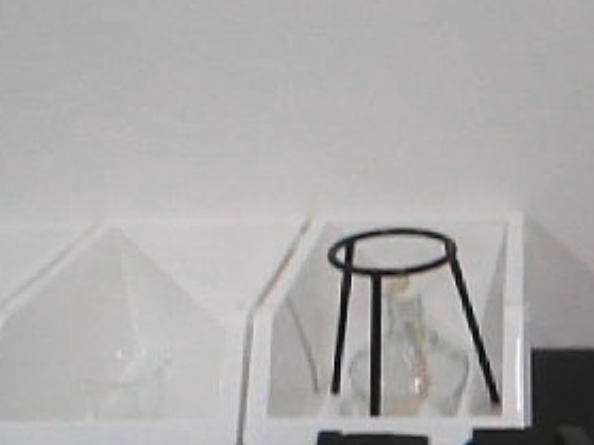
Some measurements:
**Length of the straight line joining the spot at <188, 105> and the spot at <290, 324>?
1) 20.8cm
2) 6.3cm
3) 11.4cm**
1) 20.8cm

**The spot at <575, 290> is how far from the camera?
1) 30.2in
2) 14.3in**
1) 30.2in

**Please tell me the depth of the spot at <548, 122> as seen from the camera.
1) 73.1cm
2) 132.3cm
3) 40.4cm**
1) 73.1cm

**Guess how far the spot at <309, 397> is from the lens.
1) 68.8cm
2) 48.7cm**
1) 68.8cm

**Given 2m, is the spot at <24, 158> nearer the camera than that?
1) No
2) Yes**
2) Yes

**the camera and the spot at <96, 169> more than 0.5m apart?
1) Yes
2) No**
1) Yes

